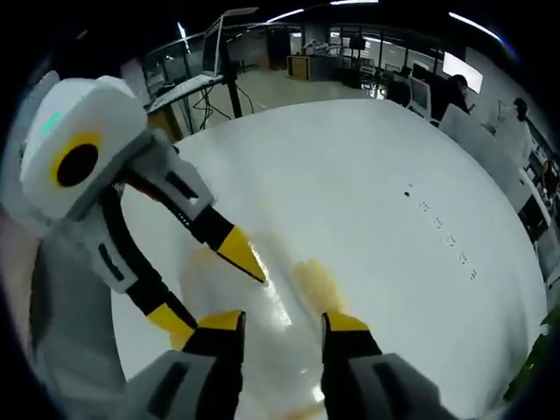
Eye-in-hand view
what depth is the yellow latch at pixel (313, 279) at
0.220 m
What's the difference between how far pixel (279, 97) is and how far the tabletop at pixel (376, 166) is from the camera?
2.269 m
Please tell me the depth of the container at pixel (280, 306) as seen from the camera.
0.204 m
